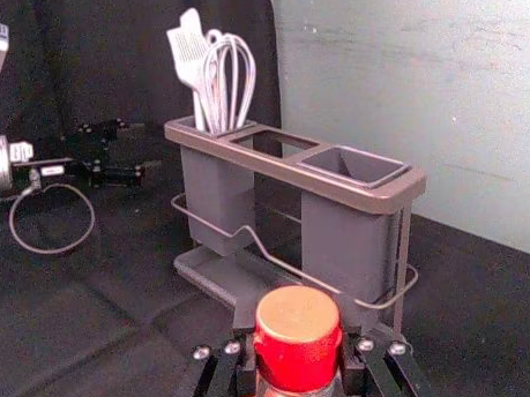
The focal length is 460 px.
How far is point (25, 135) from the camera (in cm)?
86.1
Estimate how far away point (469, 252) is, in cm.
49.2
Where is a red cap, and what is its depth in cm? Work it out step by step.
Position in the image: (299, 330)
Endpoints: (254, 339), (341, 339)
Span in the image = 341 - 254 = 87 px
Actual span: about 2.6 cm
Distance = focal length * actual span / span in the image = 460 * 2.6 / 87 = 13.7 cm
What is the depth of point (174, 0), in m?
0.940
